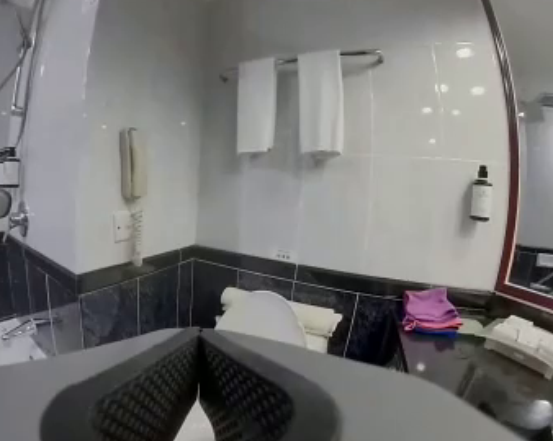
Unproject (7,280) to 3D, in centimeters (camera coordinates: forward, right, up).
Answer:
(73.2, -126.9, -32.9)

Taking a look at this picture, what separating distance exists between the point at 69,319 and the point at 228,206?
717 millimetres

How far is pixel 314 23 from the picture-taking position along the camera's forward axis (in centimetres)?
83.0

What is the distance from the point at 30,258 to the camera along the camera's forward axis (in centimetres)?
62.2

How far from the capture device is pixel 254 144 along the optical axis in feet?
2.78

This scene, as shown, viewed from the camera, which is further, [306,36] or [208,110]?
[208,110]

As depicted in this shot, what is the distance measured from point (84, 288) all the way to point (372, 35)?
127.1 centimetres

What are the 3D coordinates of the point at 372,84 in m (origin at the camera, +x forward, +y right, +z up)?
(0.810, 0.353, 0.461)

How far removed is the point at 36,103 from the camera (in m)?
0.55

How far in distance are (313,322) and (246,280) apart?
1.035 feet

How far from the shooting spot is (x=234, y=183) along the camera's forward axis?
986mm

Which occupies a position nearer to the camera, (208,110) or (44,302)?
(44,302)

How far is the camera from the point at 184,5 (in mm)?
782

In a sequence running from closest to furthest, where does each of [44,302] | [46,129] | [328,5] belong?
[46,129] → [44,302] → [328,5]

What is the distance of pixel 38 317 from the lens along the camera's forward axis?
0.65 m

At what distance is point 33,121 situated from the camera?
1.850 feet

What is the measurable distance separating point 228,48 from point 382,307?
1.20m

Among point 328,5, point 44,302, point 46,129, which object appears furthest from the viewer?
point 328,5

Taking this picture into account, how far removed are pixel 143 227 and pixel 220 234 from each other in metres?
0.35

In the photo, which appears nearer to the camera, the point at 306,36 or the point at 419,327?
the point at 419,327

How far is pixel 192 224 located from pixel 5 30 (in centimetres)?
128.9

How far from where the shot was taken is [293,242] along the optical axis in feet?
3.08

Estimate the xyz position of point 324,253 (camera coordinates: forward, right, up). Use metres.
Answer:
(0.912, 0.173, -0.119)
